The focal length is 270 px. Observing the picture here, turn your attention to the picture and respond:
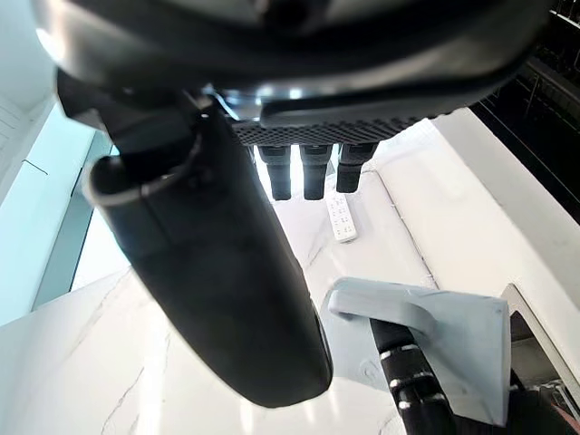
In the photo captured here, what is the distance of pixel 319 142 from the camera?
0.095m

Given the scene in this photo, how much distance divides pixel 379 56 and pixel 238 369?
0.073 m

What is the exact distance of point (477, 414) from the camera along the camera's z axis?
0.149 meters

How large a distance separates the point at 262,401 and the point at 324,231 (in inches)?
35.23

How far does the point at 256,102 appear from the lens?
5.3cm

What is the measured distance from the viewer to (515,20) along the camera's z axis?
0.042 m

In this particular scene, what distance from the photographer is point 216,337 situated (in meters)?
0.063

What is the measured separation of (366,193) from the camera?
96.3 centimetres

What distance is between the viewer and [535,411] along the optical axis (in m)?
0.152

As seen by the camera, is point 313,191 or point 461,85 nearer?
point 461,85

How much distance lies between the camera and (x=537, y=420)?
14.8 cm

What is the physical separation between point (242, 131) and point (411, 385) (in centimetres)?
13.0

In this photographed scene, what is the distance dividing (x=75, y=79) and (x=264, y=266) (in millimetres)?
47

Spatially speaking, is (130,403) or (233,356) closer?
(233,356)

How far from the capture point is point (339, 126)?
2.96 inches

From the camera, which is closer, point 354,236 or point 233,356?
point 233,356

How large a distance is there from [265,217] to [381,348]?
12.3 cm

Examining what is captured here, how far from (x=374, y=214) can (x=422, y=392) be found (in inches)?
32.29

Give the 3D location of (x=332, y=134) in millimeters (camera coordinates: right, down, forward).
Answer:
(12, -26, 82)

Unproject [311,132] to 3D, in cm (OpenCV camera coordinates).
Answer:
(0.5, -2.6, 8.1)

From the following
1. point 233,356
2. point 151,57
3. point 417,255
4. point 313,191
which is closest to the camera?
point 151,57

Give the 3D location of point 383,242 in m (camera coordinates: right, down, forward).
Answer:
(0.281, 0.068, 0.848)

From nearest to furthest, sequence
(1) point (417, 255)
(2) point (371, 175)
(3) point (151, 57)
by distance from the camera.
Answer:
1. (3) point (151, 57)
2. (1) point (417, 255)
3. (2) point (371, 175)
